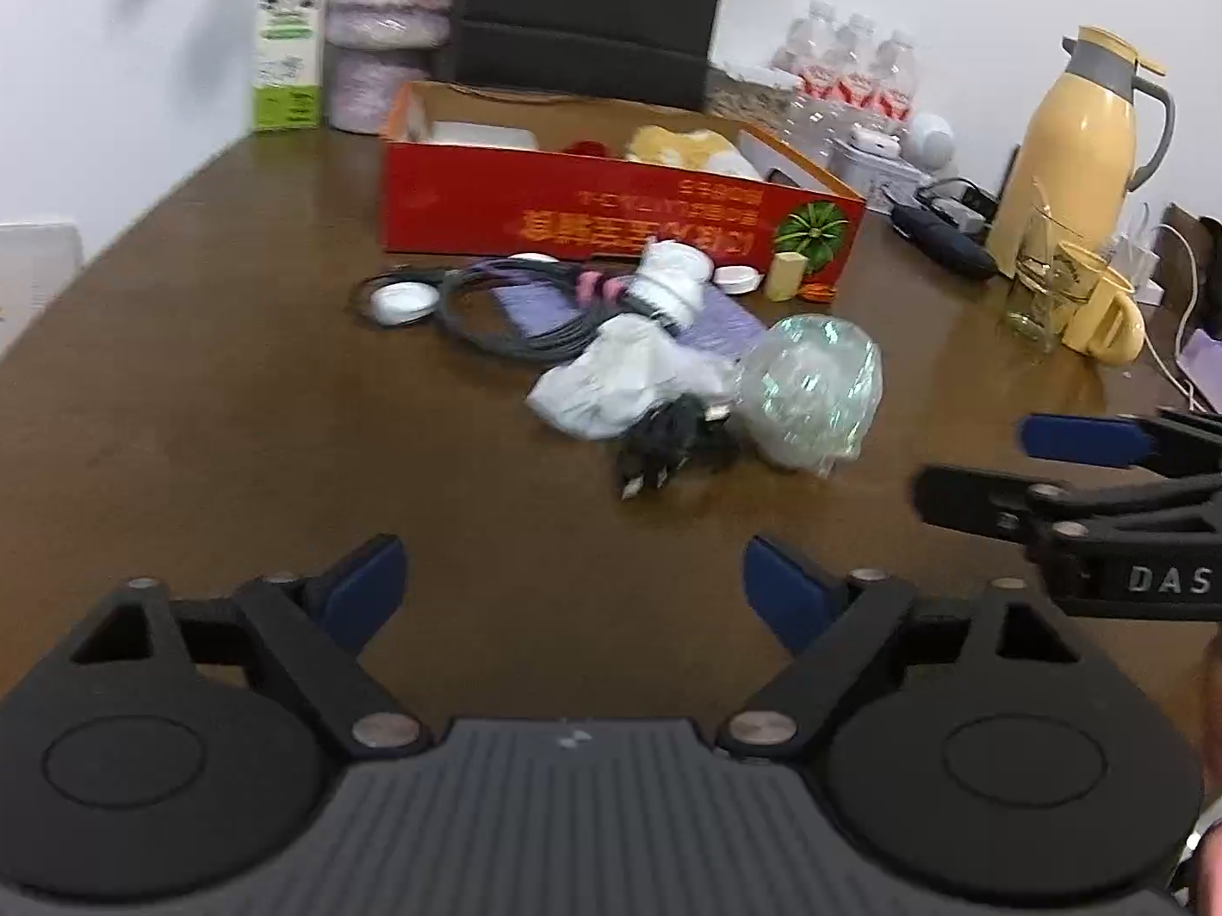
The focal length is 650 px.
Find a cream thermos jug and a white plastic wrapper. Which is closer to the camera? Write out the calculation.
Cream thermos jug: pixel (1072, 167), depth ≈ 48.7 cm
White plastic wrapper: pixel (809, 388), depth ≈ 24.0 cm
Depths: 24.0 < 48.7
Closer: white plastic wrapper
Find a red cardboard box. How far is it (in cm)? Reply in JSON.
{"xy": [445, 198], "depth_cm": 36.2}
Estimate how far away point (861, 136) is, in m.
0.654
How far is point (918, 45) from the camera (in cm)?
67.8
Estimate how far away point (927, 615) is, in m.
0.083
